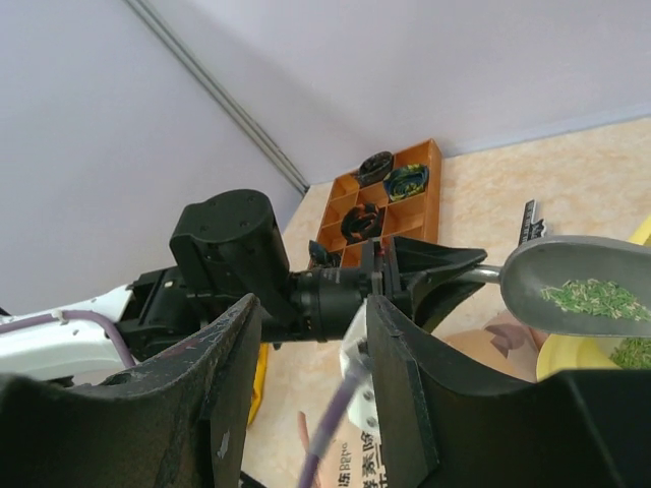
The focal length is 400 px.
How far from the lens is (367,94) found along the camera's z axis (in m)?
0.848

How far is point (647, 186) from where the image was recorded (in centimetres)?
54.0

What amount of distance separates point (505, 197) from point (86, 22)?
2.964ft

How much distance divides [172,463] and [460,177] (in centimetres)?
80.1

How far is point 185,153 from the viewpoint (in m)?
0.966

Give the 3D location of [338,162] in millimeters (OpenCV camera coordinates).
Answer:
(34, -228, 1068)

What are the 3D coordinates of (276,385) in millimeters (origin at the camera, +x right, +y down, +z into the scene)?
(-91, 255, 731)

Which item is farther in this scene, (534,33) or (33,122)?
(33,122)

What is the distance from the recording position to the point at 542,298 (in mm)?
321

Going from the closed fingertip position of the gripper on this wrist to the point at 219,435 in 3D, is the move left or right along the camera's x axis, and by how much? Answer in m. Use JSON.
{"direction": "left", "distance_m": 0.019}

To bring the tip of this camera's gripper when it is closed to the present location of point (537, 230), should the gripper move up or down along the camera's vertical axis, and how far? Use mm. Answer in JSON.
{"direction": "up", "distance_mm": 45}

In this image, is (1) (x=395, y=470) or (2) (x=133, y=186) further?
(2) (x=133, y=186)

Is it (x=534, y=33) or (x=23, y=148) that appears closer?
(x=534, y=33)

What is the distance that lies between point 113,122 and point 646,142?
97.6 cm

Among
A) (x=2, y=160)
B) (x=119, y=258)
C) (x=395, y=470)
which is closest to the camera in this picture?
(x=395, y=470)

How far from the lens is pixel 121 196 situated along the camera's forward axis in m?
0.859

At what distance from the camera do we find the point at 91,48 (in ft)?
2.710

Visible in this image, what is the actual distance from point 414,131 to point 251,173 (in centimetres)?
46.2

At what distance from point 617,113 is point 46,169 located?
1029 mm

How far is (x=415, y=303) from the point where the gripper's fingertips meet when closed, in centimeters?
13.8

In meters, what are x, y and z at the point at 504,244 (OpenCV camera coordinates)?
(0.280, -0.004, 0.623)

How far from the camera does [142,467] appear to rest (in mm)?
55

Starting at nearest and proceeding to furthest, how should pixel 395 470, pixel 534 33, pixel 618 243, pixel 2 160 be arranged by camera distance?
pixel 395 470 → pixel 618 243 → pixel 534 33 → pixel 2 160

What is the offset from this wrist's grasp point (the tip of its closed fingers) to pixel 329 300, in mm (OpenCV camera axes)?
(6, 18, 140)

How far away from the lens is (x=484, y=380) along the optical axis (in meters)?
0.071

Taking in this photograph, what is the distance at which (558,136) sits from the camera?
2.286 feet

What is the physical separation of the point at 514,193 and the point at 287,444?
22.02 inches
